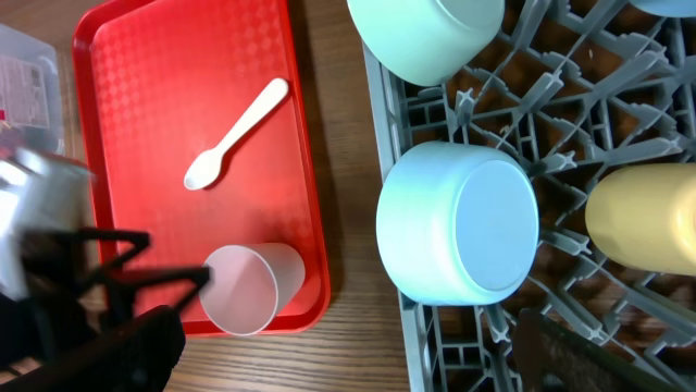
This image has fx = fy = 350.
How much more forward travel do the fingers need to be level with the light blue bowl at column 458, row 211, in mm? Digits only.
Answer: 104
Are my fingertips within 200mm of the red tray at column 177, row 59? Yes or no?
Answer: No
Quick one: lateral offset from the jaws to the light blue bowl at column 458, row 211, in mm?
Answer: 63 right
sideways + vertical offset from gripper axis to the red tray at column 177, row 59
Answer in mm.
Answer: 197 left, then 46 up
